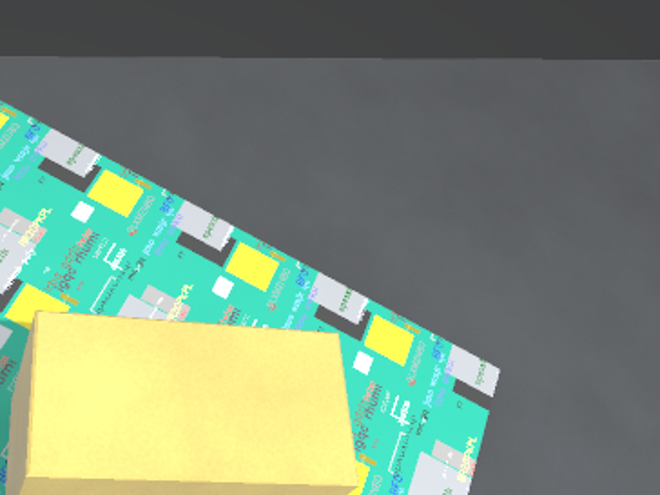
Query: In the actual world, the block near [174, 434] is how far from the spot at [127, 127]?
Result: 168mm
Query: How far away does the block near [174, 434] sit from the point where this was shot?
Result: 213mm
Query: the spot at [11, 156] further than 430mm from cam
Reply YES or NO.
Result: NO
